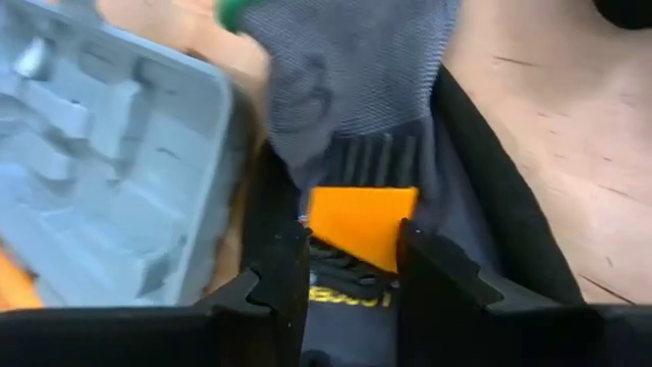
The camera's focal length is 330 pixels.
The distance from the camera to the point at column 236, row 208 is 14.6 cm.
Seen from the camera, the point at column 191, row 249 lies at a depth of 13.0 cm.
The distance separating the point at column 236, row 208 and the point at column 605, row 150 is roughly 13.0 cm.
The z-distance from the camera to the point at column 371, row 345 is 11.3 cm.
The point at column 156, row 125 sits 15.8 cm from the camera.
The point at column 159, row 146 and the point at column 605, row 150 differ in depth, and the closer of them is the point at column 605, row 150.
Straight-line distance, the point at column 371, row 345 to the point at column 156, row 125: 13.5 cm.
